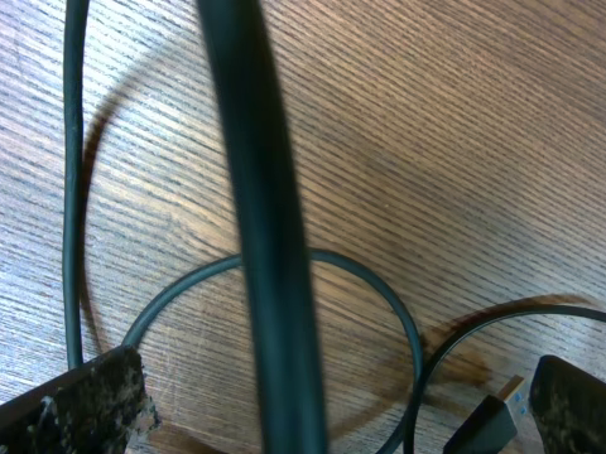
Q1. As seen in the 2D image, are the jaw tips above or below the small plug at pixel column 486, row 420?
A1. above

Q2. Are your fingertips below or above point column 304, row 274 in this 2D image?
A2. below

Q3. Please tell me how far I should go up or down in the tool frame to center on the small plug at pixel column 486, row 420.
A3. 5.5 centimetres down

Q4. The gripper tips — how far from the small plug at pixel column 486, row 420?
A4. 8.2 centimetres

